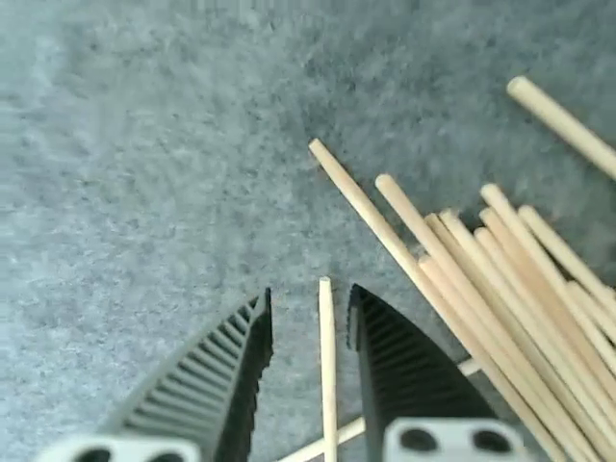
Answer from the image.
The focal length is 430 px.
| point (54,161)/the single chopstick at (327,366) farther from lens | the single chopstick at (327,366) |
| camera depth of point (228,381) | 91 millimeters |
| straight-line distance point (59,317) to point (76,292) | 15 millimeters |
| point (557,216) camera range | 157 millimeters |
| camera range to point (59,317) | 170 millimeters |
| camera range to point (76,292) | 165 millimeters |
